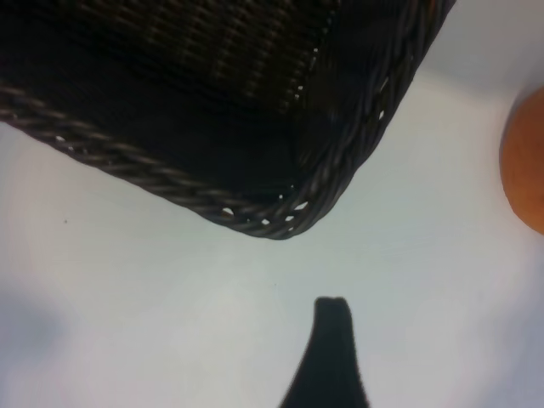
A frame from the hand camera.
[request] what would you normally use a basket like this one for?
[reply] holding or carrying things
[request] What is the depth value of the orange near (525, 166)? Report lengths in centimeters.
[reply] Approx. 20.9 cm.
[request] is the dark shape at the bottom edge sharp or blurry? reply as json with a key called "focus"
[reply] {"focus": "blurry"}
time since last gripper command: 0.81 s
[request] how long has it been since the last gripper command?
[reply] it's been 0.81 s since the last gripper command.
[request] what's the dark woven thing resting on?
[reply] a white surface
